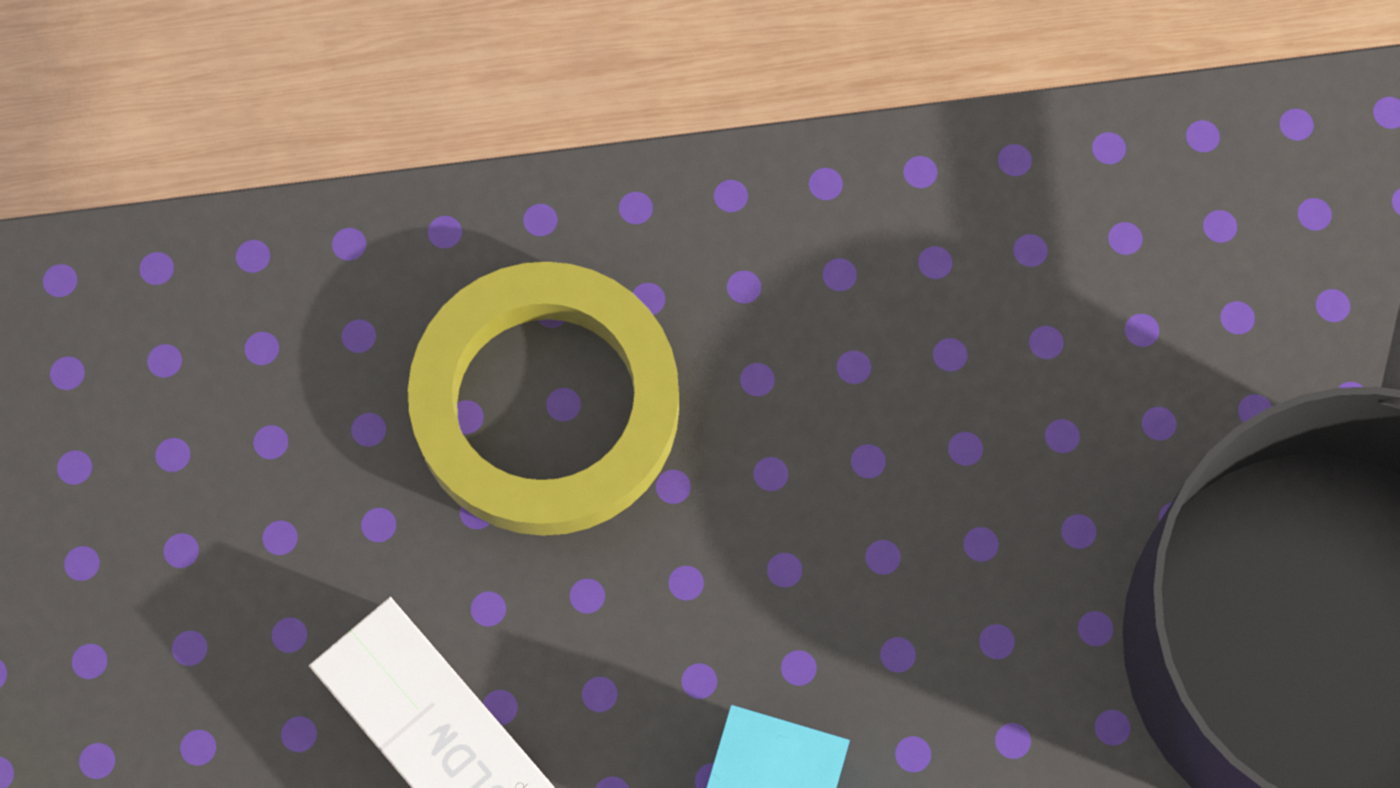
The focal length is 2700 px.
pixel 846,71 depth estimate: 211 cm.
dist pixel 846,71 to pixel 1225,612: 105 cm.
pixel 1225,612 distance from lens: 112 cm.
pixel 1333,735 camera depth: 111 cm.
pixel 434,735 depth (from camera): 107 cm.
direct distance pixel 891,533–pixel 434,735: 21 cm.
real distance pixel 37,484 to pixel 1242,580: 51 cm.
